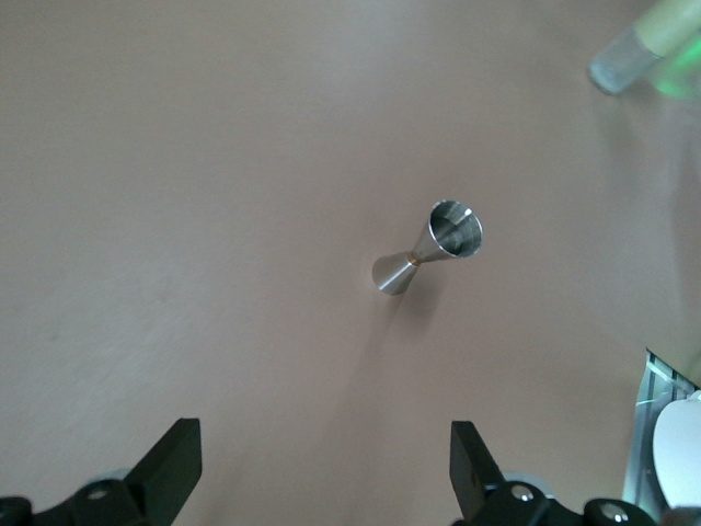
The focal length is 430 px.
**Which direction, left or right, aligns the end effector with the metal jigger?**
right

**The metal jigger relative to the end effector axis, up/down, as seen from the wrist camera (centimeters)? Roughly is fine.**
up 7 centimetres

**Measured only along the gripper's pointing direction, how far away from the fingertips is the metal jigger (centimeters)? Roughly is fine.**
19 centimetres

